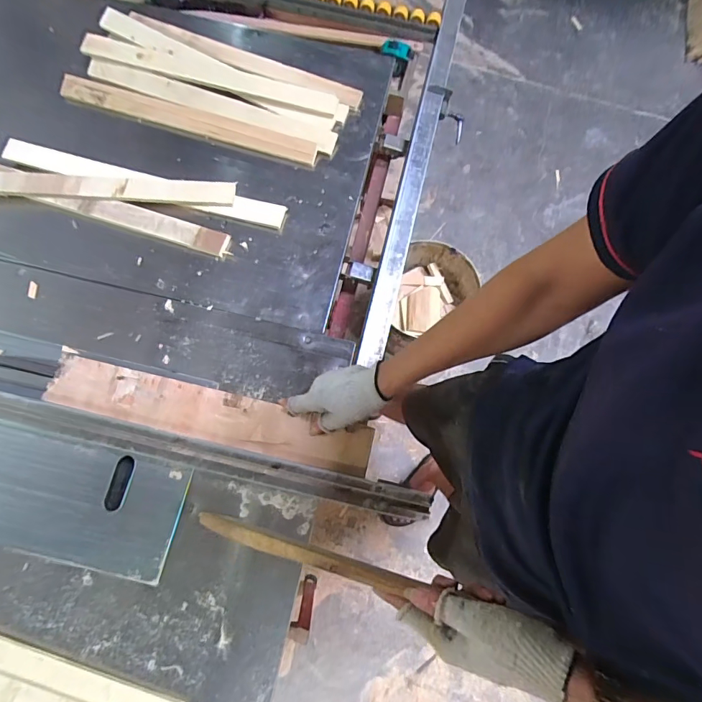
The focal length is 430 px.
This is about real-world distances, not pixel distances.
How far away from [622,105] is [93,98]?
1.667 meters

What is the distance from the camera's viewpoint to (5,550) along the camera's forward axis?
593 millimetres

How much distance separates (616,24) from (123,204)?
1.894 metres

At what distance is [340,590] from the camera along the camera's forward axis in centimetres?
124.6

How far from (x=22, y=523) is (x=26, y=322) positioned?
297 mm

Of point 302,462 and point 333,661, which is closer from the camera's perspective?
point 302,462

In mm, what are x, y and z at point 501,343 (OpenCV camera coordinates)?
(166, -9, 471)

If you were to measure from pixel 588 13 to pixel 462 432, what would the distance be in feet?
6.019

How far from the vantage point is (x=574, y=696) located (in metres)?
0.338

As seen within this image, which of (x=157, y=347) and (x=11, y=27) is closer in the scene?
(x=157, y=347)

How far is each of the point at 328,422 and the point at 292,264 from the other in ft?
0.901

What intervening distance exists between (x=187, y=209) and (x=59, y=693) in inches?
27.40

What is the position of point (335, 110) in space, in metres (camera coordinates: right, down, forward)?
(-0.028, -0.434, 0.761)

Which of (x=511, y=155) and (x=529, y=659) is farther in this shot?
(x=511, y=155)

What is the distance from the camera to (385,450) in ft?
4.326

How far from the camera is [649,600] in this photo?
28.3cm

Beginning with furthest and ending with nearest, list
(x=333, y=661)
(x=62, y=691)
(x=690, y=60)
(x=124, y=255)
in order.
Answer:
(x=690, y=60) > (x=333, y=661) > (x=124, y=255) > (x=62, y=691)

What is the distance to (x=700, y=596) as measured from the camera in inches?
9.43

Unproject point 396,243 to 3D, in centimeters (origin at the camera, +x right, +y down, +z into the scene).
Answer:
(7.9, -18.6, 73.1)

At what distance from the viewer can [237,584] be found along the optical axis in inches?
23.61

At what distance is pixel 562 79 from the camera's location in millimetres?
1560

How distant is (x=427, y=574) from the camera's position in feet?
4.028

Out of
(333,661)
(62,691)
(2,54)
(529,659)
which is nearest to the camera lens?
(529,659)
